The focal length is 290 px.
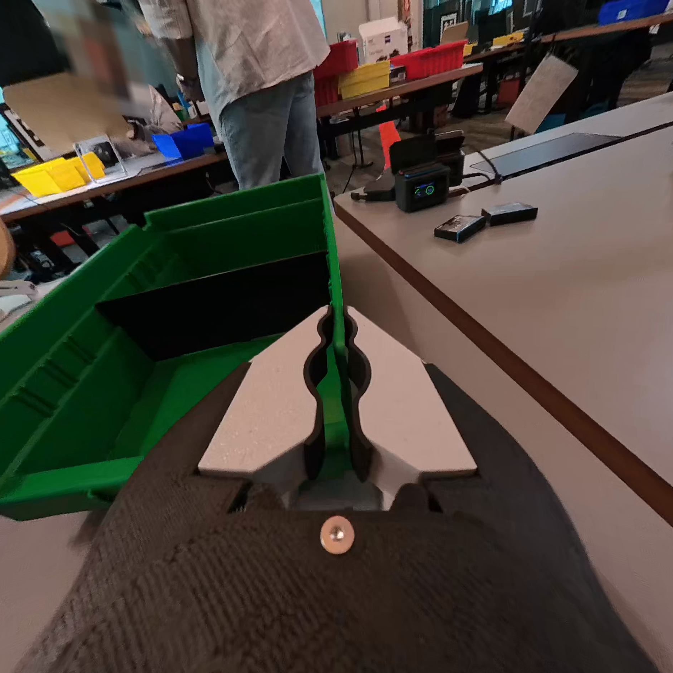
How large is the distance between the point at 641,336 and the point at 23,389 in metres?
0.422

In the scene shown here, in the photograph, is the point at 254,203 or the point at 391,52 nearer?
the point at 254,203

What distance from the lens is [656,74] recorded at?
3563 millimetres

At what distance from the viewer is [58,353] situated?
20.3 cm

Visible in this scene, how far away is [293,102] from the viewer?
1.126 m

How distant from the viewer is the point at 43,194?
53.82 inches

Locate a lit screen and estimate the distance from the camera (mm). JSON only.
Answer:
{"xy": [422, 190], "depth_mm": 438}

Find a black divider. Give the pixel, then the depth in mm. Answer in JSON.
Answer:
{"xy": [216, 302], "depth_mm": 250}

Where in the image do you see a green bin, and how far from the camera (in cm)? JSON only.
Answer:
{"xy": [86, 380], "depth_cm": 21.5}

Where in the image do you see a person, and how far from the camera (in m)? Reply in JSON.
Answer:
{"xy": [261, 101], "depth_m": 1.032}

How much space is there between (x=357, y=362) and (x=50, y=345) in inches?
9.00

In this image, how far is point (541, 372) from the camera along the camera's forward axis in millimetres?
209

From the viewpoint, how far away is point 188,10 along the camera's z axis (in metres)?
0.870

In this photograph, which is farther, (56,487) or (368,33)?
(368,33)

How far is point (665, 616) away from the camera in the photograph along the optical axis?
11.8cm

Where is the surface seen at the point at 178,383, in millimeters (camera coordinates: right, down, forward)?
(-142, 42, 261)

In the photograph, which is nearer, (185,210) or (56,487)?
(56,487)

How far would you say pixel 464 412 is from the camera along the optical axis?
0.077 metres

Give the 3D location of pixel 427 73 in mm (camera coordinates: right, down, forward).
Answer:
(479, -1376, 1493)

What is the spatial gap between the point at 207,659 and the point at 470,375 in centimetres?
21.5

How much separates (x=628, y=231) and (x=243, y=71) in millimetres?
1172
